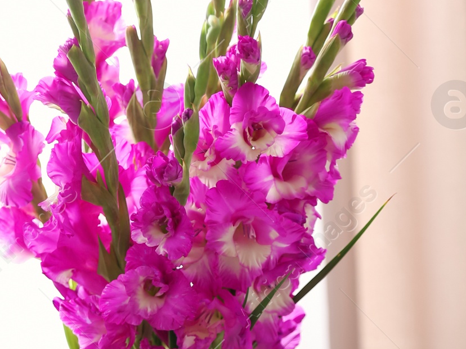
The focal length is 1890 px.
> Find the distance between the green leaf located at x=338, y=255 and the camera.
6.1ft or so.
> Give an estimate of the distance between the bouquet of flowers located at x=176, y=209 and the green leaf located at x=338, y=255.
0.6ft
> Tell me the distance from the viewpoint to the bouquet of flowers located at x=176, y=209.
5.7ft.
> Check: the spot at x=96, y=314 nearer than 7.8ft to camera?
yes
